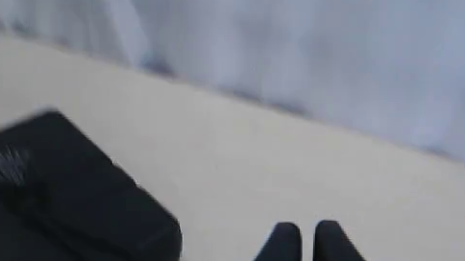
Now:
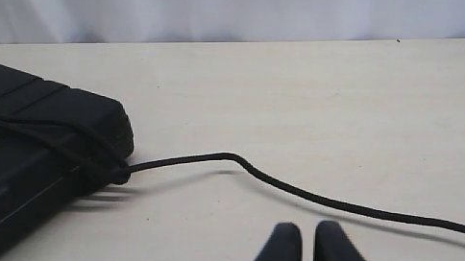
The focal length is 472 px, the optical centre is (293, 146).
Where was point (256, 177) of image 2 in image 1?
out of view
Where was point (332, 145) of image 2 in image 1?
out of view
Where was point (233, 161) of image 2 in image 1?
out of view
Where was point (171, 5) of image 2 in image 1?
[250, 64]
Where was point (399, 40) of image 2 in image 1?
out of view
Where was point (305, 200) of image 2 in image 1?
out of view
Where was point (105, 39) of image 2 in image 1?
[176, 72]
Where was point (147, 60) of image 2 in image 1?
[211, 118]
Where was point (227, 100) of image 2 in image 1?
[279, 202]
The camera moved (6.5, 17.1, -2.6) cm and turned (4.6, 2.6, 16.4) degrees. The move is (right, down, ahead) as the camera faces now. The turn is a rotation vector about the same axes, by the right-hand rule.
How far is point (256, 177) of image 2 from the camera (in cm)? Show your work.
Match in image 1: out of view, so can't triangulate
Depth by eye ≈ 43.5 cm
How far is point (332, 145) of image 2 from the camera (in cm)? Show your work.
Match in image 1: out of view, so can't triangulate
Depth by eye ≈ 49.2 cm
